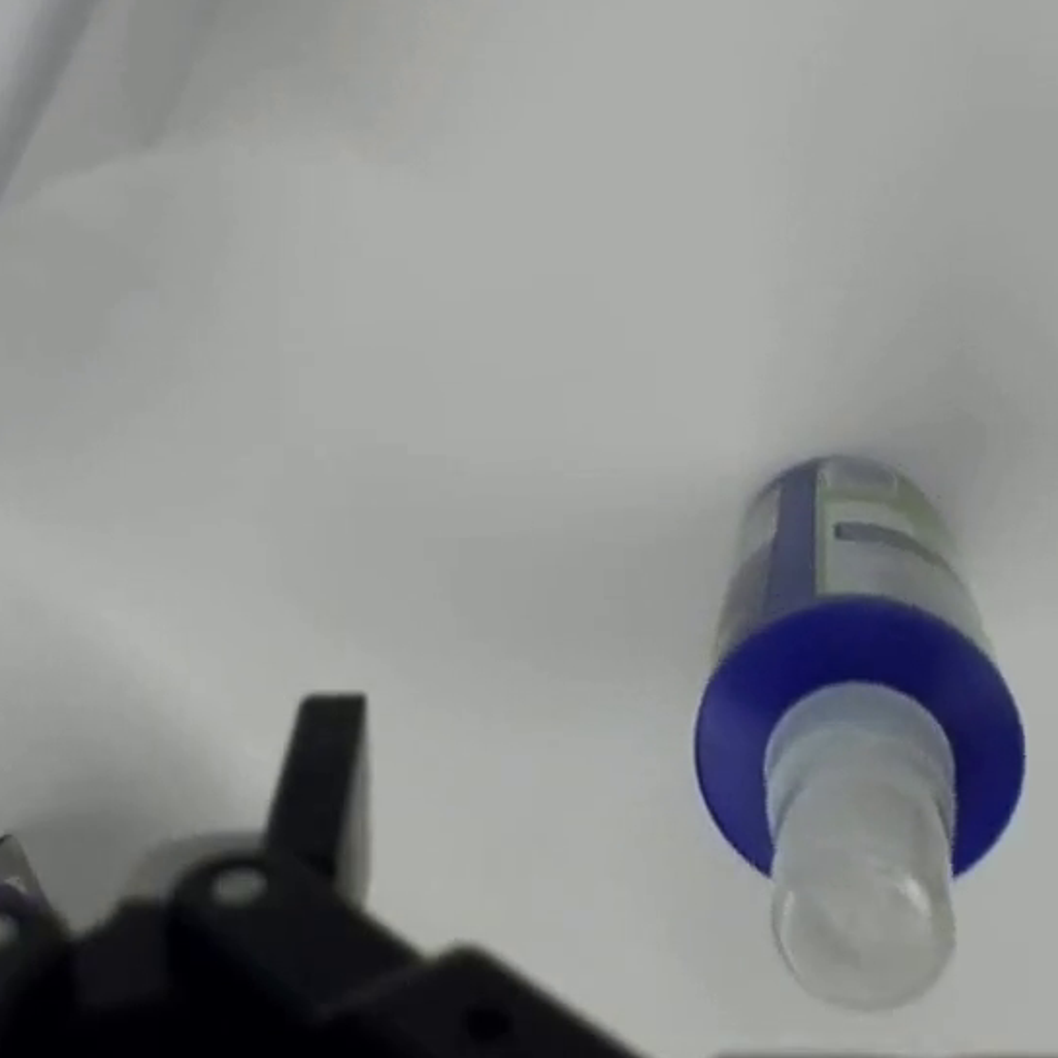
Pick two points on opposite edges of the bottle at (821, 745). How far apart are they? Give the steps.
True size ≈ 5.1 cm
Opposite edges: (703, 793), (1001, 674)
Apparent size = √((1001 − 703)² + (793 − 674)²) = 321 px
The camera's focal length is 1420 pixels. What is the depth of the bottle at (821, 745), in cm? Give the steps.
Depth = focal length × true size / apparent size = 1420 × 5.1 / 321 = 22.6 cm
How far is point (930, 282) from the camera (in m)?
0.336
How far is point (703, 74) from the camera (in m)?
0.335
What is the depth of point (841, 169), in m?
0.334
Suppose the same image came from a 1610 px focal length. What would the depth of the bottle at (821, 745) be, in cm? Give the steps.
Depth = focal length × true size / apparent size = 1610 × 5.1 / 321 = 25.6 cm
